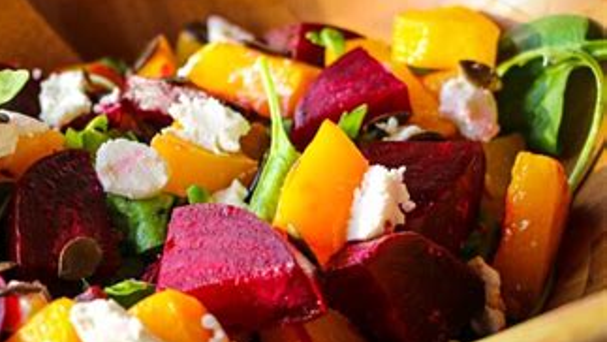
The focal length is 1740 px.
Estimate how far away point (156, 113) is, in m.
0.515
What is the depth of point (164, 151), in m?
0.485
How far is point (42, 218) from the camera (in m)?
0.459
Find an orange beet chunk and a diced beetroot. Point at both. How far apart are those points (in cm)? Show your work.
Orange beet chunk: pixel (530, 230), depth ≈ 47.6 cm
Diced beetroot: pixel (237, 267), depth ≈ 42.8 cm
Difference in the image plane ≈ 8.2 cm
Depth difference = 47.6 - 42.8 = 4.8 cm
Total distance = √(difference in the image plane² + depth difference²) = √(8.2² + 4.8²) = 9.5 cm
